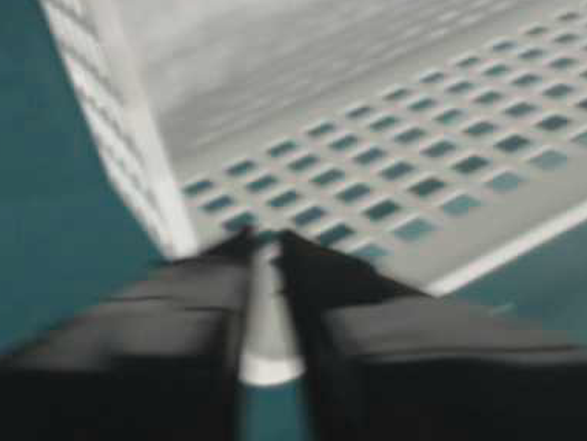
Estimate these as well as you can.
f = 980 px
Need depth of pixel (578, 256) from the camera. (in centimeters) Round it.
43 cm.

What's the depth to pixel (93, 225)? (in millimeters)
338 mm.

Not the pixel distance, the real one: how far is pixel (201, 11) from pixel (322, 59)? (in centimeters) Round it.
5 cm.

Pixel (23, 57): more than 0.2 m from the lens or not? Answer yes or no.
Yes.

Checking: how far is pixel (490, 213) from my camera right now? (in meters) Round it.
0.26 m.

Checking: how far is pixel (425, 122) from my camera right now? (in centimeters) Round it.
32 cm.

